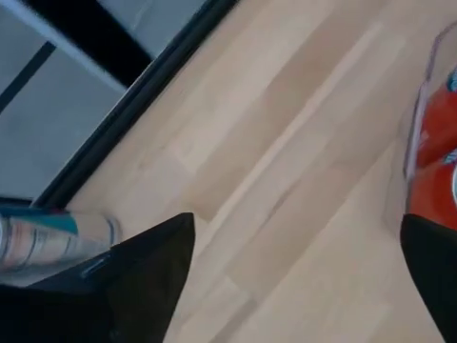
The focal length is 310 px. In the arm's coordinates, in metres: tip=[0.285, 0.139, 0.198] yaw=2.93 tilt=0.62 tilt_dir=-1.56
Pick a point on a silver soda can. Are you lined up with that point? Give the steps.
Silver soda can: at (8, 238)
Where the gripper would land, going straight down: (303, 244)
Offset right in the picture: about -0.200 m
Offset up in the picture: about 0.002 m
Picture right, in the arm's axes = (cos(yaw), sin(yaw)) = (cos(2.93), sin(2.93)) = (-0.978, 0.210)
Picture up, in the arm's axes = (-sin(yaw), cos(yaw)) = (-0.210, -0.978)
Move = offset right * picture right + offset up * picture up = -0.200 * (-0.978, 0.210) + 0.002 * (-0.210, -0.978) = (0.195, -0.044) m
New position = tip + move = (0.285, 0.139) + (0.195, -0.044) = (0.480, 0.095) m
Length of the move = sqrt(0.195^2 + (-0.044)^2) = 0.200 m
Lined up (within 0.02 m)? 0.200 >= 0.02, so no
